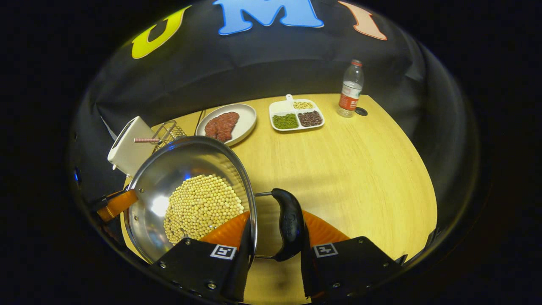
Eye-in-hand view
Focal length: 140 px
Between pixel x=263, y=108 and pixel x=212, y=176, the greater distance from the camera belongs to pixel x=263, y=108.
The distance from the camera to pixel x=312, y=126 comes out to 34 cm.
The distance from the camera to pixel x=320, y=237 comes out to 8 cm.
Pixel x=349, y=67 is at a depth of 24 cm.
From the viewpoint of this photo, pixel x=235, y=239 is 8 cm away.
The depth of pixel x=373, y=95 is 41 cm.
